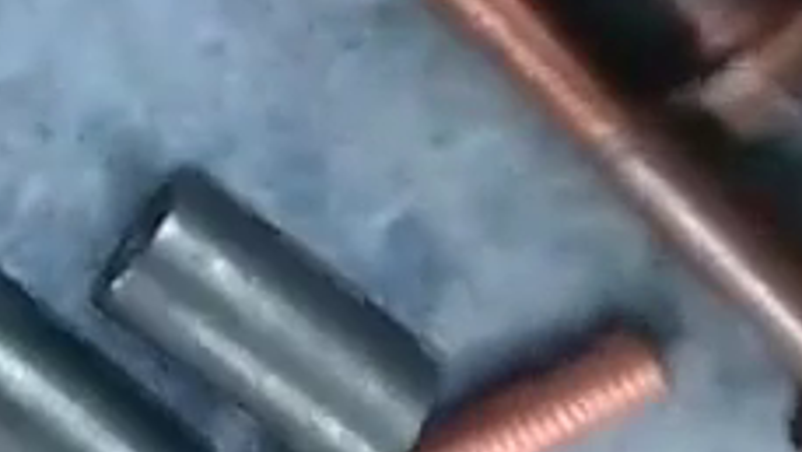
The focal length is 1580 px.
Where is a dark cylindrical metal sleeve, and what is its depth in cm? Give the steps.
Pixel: (208, 275)
Endpoints: (134, 227), (414, 436)
Apparent size = √((414 − 134)² + (436 − 227)²) = 349 px
Real size ≈ 3.6 cm
Distance = focal length × real size ÷ apparent size = 1580 × 3.6 ÷ 349 = 16.3 cm
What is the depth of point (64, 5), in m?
0.159
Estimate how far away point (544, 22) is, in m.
0.151
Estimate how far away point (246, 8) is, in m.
0.158
